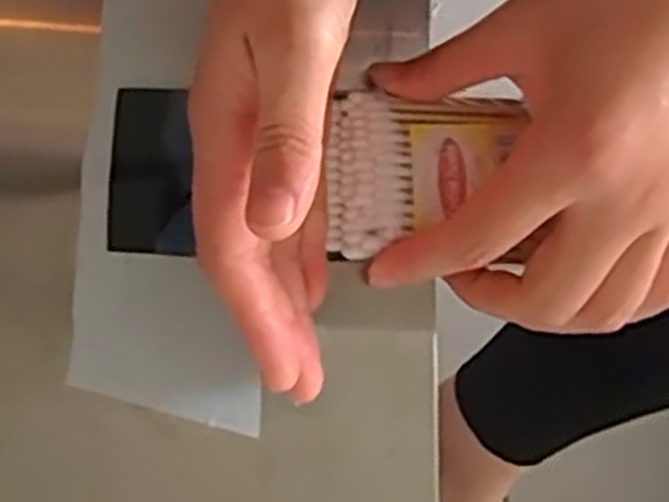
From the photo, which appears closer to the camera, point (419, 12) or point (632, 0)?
point (632, 0)

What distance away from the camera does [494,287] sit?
30.4 cm

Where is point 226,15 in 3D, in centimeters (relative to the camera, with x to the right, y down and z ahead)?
(-3.1, -6.9, 25.1)

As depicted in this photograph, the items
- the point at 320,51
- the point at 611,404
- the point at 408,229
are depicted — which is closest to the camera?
the point at 320,51

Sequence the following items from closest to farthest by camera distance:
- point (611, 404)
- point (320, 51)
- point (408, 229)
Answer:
point (320, 51), point (408, 229), point (611, 404)

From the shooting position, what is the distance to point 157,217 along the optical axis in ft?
1.024

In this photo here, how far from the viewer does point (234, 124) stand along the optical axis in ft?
0.834

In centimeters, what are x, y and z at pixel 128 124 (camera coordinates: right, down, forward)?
(-7.5, -4.6, 31.3)

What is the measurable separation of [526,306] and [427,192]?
49 mm

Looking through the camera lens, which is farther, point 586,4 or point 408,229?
point 408,229

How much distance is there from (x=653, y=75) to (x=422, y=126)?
0.264ft

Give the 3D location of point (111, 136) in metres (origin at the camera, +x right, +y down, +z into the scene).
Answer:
(-0.081, -0.042, 0.313)

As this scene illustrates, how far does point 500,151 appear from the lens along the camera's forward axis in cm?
31.0

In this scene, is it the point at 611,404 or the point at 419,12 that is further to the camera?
the point at 611,404

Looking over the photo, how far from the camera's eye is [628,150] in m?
0.261

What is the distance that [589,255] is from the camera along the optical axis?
281 millimetres

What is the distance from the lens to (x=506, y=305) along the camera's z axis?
0.980 ft

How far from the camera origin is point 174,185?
313 millimetres

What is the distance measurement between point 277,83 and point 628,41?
0.332ft

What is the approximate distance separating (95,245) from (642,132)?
0.180 m

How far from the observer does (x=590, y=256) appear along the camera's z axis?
0.922 ft

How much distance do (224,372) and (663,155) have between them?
0.510 feet
